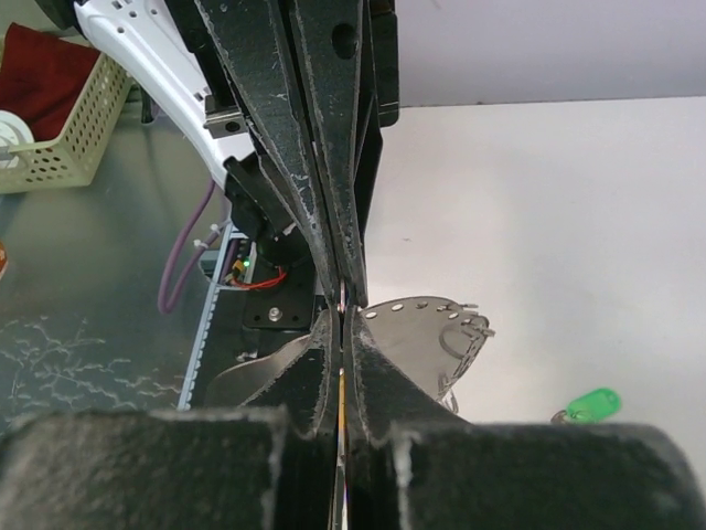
Operator: In terms of distance from the camera, by what margin does the point at <666, 46> exceed the point at <473, 220> in centimeters? A rough figure will do. Use a full sentence.
Robot: Relative to the camera, the point at <666, 46> is deeper than the point at <473, 220> by 9 centimeters.
Operator: In terms of distance from the camera, by what margin does the point at <541, 413> exceed the point at <417, 400> in centimeters? A rough figure will do. Use a full sentence.
Robot: Relative to the camera, the point at <541, 413> is deeper than the point at <417, 400> by 34 centimeters.
Operator: In terms of distance from the camera, by what margin does the point at <661, 103> exceed the point at <364, 190> in centimeters? A rough figure will do. Use a full sentence.
Robot: Relative to the camera, the point at <661, 103> is deeper than the point at <364, 190> by 44 centimeters.
Operator: The point at <218, 392> is how far from the camera in centimeters? A rough figure will do. Use a full sentence.
Robot: The image puts the point at <218, 392> at a depth of 45 centimeters.
Operator: The point at <218, 392> is how far from the point at <666, 46> in centimeters? A rough figure will do. Use a full sentence.
Robot: Taking depth into account, the point at <666, 46> and the point at <218, 392> are 71 centimeters apart.
